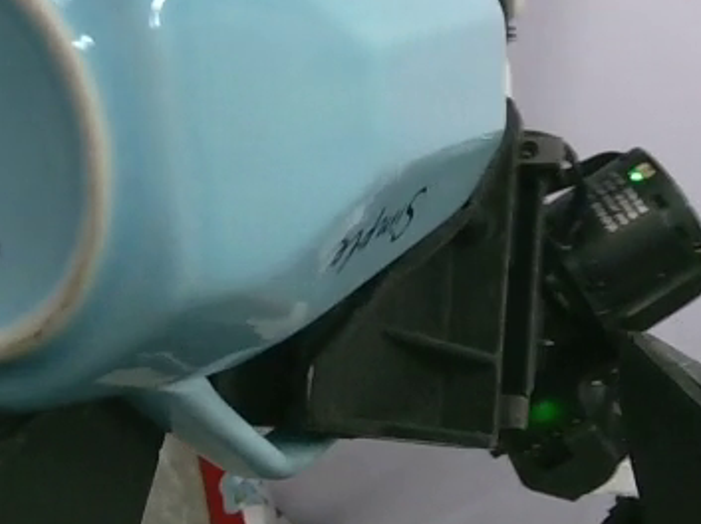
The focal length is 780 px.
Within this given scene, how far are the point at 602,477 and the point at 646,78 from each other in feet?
1.726

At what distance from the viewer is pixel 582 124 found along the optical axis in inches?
30.14

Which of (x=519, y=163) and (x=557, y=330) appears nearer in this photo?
(x=519, y=163)

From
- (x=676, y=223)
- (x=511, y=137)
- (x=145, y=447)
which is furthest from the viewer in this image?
(x=676, y=223)

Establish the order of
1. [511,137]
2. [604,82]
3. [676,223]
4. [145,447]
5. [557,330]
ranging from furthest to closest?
[604,82]
[557,330]
[676,223]
[511,137]
[145,447]

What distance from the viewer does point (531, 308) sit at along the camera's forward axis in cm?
22.7

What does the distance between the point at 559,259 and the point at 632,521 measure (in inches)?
12.65

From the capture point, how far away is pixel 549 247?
289mm

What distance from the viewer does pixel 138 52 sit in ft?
0.233

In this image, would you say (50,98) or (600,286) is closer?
(50,98)

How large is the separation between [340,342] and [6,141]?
0.095 meters

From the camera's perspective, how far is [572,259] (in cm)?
28.4

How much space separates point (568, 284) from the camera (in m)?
0.290

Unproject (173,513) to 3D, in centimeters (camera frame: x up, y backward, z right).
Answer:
(-23.9, -76.0, -16.7)

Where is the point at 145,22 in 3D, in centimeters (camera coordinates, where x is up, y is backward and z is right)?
(2.1, -7.1, -1.8)

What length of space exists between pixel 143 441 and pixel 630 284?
0.675 ft

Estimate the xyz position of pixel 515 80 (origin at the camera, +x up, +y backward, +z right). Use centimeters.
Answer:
(18.1, -76.2, 16.5)

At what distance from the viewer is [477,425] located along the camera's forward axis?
20.5 centimetres

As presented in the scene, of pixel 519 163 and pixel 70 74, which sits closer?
pixel 70 74

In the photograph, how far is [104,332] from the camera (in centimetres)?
7.9

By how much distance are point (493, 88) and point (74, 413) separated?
9.4 cm

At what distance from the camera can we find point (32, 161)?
0.075 meters

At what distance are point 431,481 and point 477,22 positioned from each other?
79.6 centimetres
